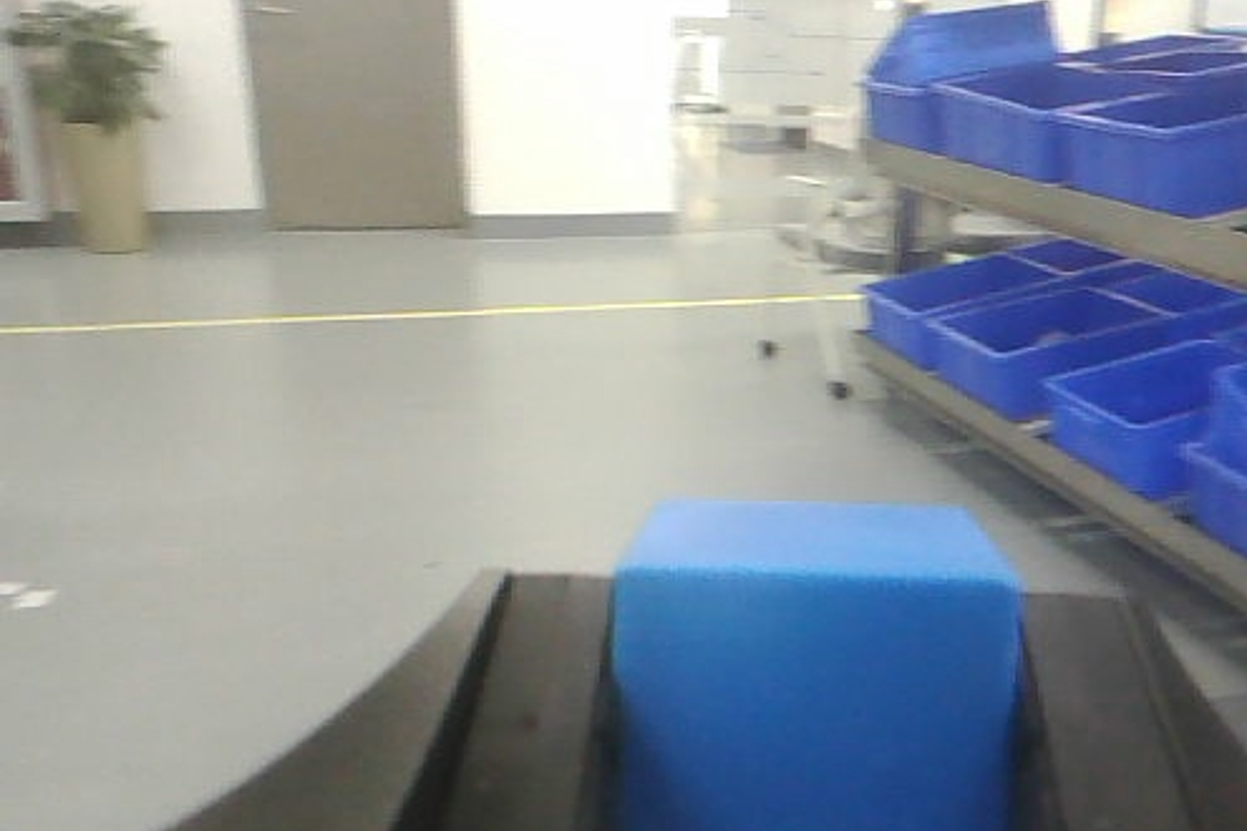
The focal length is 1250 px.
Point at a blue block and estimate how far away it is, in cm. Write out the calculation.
Pixel: (819, 650)
Edge pixels: (625, 725), (1011, 734)
Span in the image = √((1011 − 625)² + (734 − 725)²) = 386 px
Physical span ≈ 3.1 cm
Depth = focal length × physical span / span in the image = 1250 × 3.1 / 386 = 10.0 cm
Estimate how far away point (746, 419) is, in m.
3.14
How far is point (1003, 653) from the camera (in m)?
0.10
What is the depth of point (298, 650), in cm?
206.2
